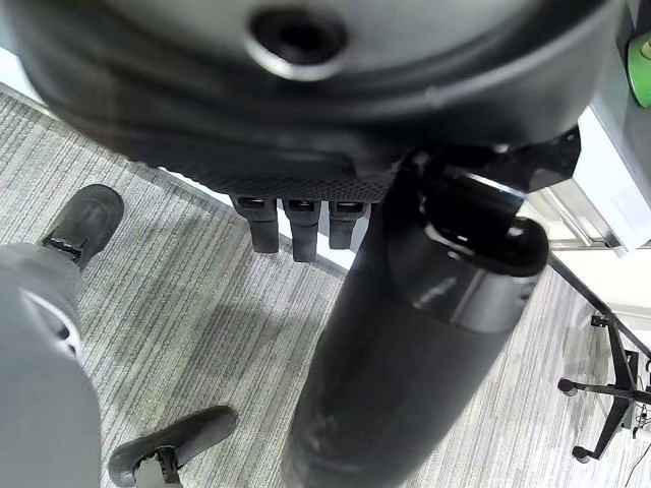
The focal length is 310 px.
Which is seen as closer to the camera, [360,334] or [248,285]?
[360,334]

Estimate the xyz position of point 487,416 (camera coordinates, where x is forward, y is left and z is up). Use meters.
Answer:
(0.891, -0.425, -0.461)

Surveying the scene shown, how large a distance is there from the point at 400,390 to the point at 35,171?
0.610 metres

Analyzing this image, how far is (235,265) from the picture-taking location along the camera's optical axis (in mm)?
566

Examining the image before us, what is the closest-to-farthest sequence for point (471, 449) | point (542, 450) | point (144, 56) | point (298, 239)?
1. point (144, 56)
2. point (298, 239)
3. point (471, 449)
4. point (542, 450)

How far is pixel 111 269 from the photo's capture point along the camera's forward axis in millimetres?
484

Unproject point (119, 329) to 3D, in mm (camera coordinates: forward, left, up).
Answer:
(488, 349, -116)

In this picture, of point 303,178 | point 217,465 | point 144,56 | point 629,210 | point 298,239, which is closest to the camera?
point 144,56

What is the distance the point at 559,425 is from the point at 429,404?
1366 millimetres

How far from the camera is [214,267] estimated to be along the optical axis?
0.549 m

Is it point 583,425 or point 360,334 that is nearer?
point 360,334

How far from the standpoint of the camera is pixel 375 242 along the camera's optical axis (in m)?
0.068

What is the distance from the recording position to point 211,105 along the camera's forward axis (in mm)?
47

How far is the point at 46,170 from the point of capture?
44.9 centimetres

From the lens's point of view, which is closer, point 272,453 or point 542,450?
point 272,453

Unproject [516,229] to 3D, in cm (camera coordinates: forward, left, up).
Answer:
(6.4, -3.7, 0.6)

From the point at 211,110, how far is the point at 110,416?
0.618 meters

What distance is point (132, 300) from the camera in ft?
1.627

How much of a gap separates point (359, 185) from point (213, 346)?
56.0cm

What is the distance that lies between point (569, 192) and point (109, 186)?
0.608m

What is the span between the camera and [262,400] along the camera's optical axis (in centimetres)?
59.1

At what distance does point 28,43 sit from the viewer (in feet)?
0.134

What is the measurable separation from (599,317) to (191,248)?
141.3 cm
